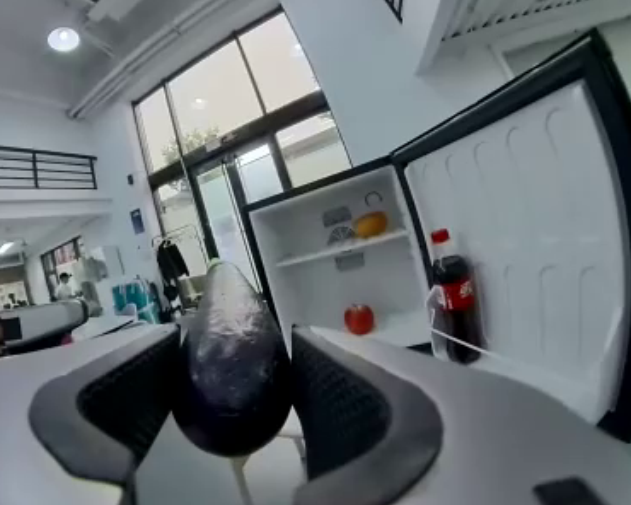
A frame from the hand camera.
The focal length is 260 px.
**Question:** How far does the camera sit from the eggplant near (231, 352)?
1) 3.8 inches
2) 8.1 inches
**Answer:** 1

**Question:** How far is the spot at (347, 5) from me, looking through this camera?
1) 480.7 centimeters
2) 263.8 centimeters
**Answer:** 2

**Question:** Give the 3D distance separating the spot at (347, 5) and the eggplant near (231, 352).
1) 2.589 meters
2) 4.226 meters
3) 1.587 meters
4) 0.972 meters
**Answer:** 2

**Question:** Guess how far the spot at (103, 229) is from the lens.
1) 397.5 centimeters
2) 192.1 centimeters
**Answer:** 1

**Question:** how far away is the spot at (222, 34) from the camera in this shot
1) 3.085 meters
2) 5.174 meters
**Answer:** 1

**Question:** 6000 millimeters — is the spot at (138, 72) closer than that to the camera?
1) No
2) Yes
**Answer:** 2

